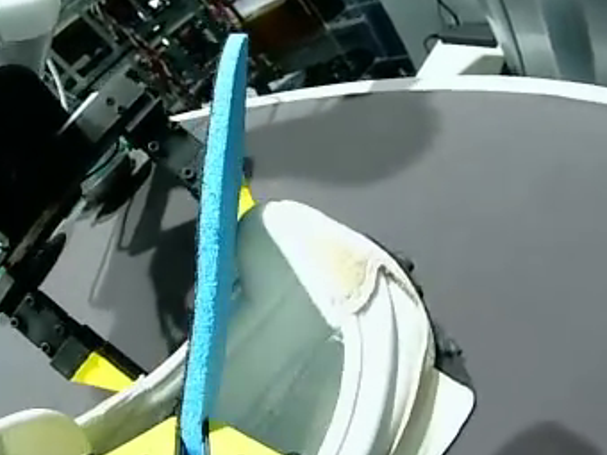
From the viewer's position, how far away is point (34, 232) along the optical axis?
0.147 m

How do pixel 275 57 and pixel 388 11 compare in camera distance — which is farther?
pixel 275 57

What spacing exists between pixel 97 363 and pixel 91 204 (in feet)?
2.160

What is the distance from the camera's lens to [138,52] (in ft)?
6.683

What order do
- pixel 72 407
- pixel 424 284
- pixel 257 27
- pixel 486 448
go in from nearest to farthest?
pixel 486 448 < pixel 424 284 < pixel 72 407 < pixel 257 27

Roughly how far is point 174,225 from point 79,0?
7.136 feet

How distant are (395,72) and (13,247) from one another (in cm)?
212.4

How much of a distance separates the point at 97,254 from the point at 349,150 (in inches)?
15.16

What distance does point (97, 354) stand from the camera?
0.481 feet

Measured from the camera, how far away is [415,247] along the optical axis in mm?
232

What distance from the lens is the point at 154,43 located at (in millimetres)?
2114

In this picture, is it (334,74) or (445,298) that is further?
(334,74)

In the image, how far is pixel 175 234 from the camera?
0.398 meters

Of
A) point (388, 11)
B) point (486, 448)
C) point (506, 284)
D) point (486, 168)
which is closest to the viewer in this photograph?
point (486, 448)

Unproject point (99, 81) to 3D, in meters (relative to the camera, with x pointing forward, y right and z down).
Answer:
(1.940, -1.167, -0.943)

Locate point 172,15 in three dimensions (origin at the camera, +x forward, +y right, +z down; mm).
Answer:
(2160, -772, -1470)

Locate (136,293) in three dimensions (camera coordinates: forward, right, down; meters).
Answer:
(0.357, -0.170, 0.066)

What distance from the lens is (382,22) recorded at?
6.050ft

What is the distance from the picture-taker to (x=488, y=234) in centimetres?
21.0

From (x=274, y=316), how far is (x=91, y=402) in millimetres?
266

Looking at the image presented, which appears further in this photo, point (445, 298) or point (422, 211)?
point (422, 211)

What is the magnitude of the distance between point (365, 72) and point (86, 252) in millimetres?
2067

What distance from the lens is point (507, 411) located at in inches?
5.46
